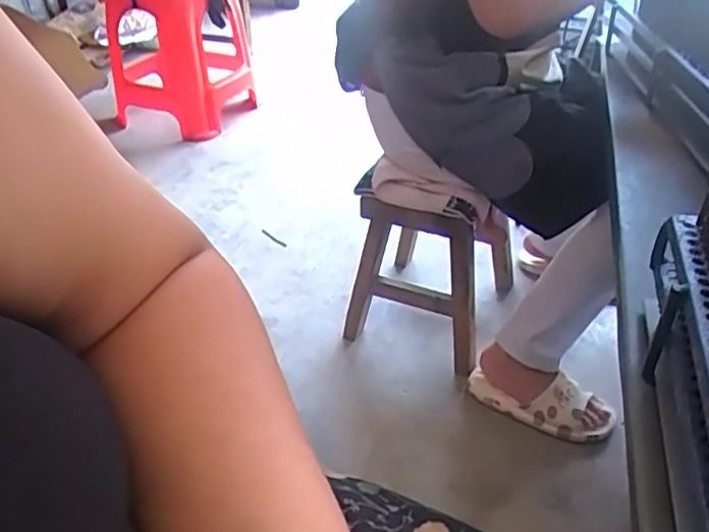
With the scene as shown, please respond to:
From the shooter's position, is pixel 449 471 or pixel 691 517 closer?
pixel 691 517

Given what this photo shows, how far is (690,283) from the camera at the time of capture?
0.388 metres

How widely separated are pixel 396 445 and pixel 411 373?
14.3 cm

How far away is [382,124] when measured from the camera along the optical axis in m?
0.974

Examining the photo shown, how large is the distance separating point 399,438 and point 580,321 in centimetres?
35.2

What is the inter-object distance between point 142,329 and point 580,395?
35.63 inches

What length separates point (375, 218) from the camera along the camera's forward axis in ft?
3.329

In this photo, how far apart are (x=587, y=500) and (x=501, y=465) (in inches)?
5.18

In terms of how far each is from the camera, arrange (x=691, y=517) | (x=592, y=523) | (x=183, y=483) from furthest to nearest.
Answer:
(x=592, y=523) → (x=691, y=517) → (x=183, y=483)

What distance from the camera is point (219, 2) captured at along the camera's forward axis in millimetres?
1778

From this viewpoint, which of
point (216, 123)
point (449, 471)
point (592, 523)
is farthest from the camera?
point (216, 123)

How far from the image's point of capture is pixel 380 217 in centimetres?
100.8

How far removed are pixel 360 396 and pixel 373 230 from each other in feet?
1.028

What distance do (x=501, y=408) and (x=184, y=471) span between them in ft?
2.904

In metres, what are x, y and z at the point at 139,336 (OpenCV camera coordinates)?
(-0.098, 0.032, 0.290)

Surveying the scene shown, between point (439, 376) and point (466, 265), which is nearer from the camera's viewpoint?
point (466, 265)

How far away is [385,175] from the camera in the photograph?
1.026 m

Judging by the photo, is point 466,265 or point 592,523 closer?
point 592,523

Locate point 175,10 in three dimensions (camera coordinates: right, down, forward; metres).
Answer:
(-0.491, -0.701, 1.744)

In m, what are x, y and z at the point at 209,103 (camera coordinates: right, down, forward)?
(-0.429, -0.480, 1.876)

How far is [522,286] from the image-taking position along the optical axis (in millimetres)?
1394

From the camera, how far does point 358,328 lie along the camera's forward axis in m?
1.190

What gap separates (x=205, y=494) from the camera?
0.252 metres
